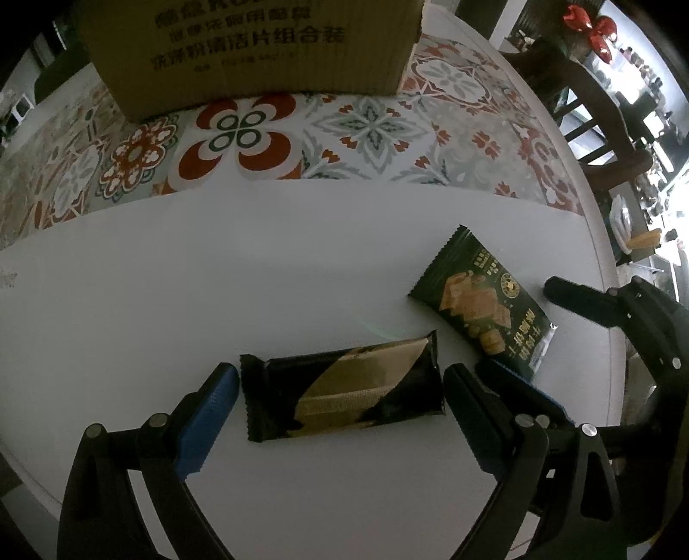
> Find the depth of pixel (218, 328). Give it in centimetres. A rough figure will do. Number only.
12
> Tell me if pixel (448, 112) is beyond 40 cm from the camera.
No.
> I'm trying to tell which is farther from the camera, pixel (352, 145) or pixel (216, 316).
pixel (352, 145)
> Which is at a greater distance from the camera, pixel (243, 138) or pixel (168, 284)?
pixel (243, 138)
